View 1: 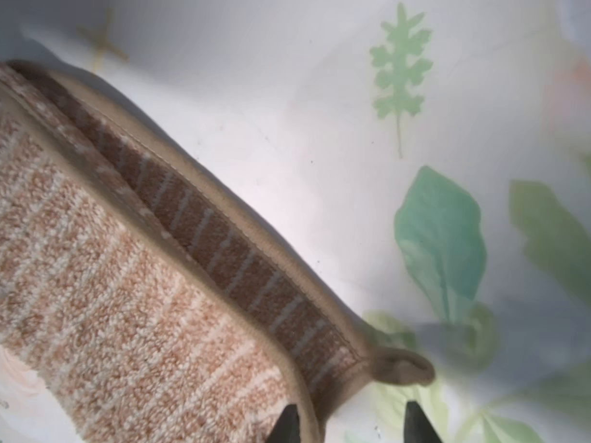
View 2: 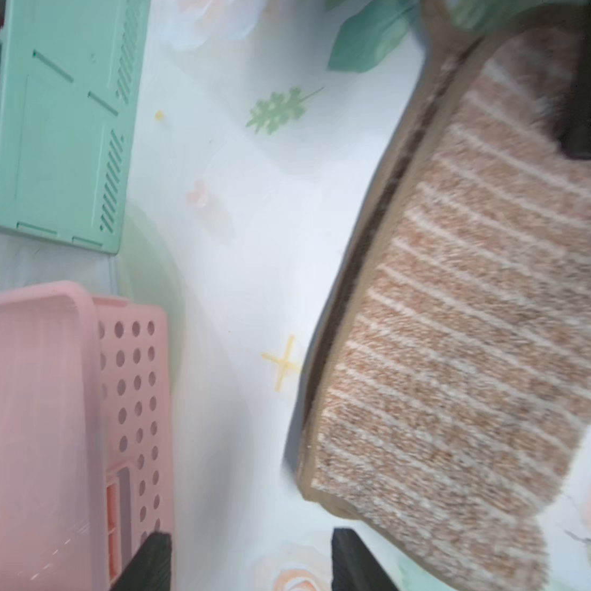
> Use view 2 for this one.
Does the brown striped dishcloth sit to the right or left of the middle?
right
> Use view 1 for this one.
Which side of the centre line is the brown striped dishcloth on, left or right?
left
